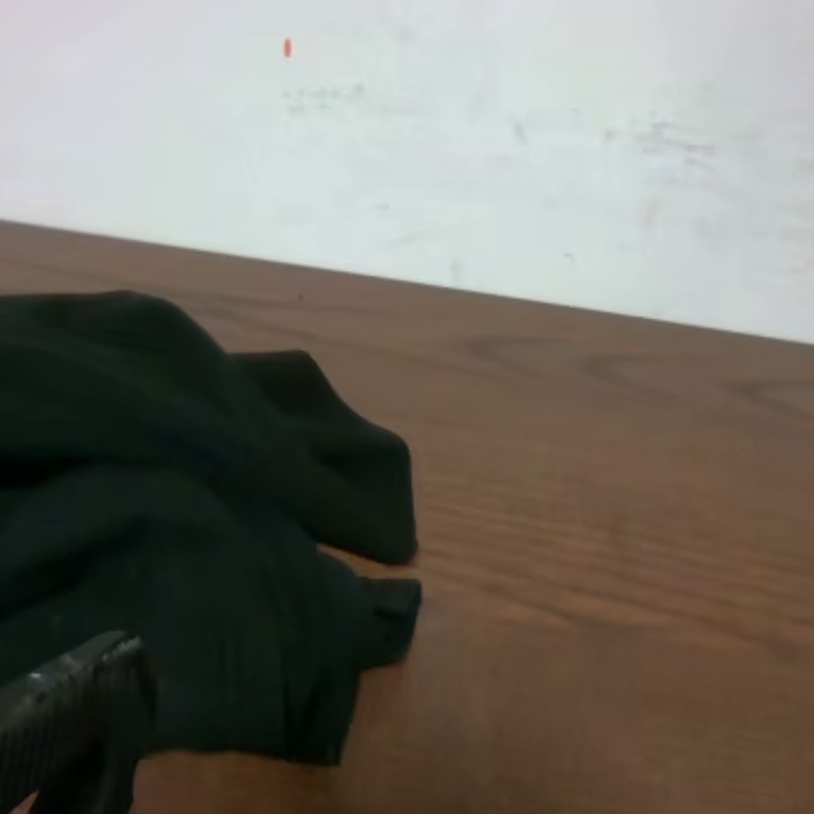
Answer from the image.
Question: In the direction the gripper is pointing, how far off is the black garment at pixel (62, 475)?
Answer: 17.2 cm

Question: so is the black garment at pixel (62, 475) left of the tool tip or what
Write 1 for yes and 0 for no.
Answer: 1

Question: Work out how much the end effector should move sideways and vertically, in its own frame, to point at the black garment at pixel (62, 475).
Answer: 17.2 cm left / 7.7 cm down

